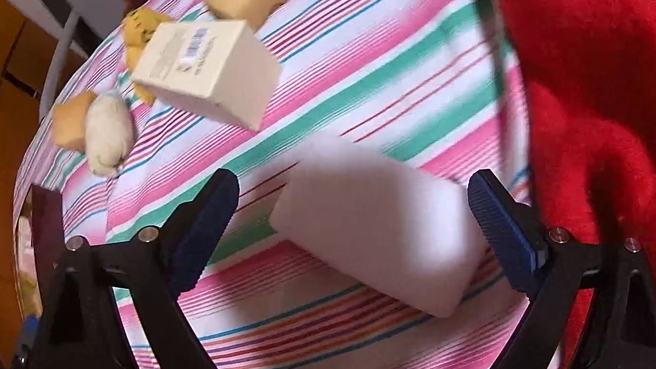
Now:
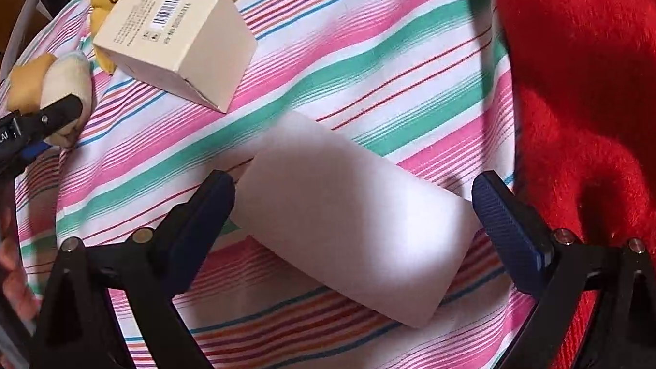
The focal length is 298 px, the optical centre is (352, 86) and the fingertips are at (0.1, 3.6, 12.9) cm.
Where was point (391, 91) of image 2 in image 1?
[411, 101]
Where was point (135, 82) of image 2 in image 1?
[173, 111]
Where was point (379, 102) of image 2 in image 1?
[401, 112]
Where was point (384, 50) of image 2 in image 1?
[400, 63]
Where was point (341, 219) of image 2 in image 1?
[370, 220]
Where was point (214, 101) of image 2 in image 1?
[247, 122]
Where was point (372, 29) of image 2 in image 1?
[388, 43]
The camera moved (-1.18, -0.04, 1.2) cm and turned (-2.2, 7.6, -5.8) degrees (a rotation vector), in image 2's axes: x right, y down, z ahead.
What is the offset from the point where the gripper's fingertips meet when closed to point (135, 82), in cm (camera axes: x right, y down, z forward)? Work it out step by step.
In image 1: (173, 111)
Lens distortion: too large to triangulate
Depth: about 17.6 cm
Right of the camera: about -16.0 cm
Down from the camera: about -0.3 cm
From the fingertips = (right, down, depth) - fingertips = (-16.0, -0.3, 17.6) - (0.1, 3.6, 12.9) = (-16.1, -3.9, 4.7) cm
Is that point where the fingertips would close? no
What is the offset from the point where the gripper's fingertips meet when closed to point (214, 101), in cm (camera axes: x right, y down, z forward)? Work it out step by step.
In image 1: (247, 122)
Lens distortion: too large to triangulate
Depth: about 14.6 cm
Right of the camera: about -7.3 cm
Down from the camera: about 0.8 cm
From the fingertips = (right, down, depth) - fingertips = (-7.3, 0.8, 14.6) - (0.1, 3.6, 12.9) = (-7.4, -2.8, 1.7) cm
Is that point where the fingertips would close? no
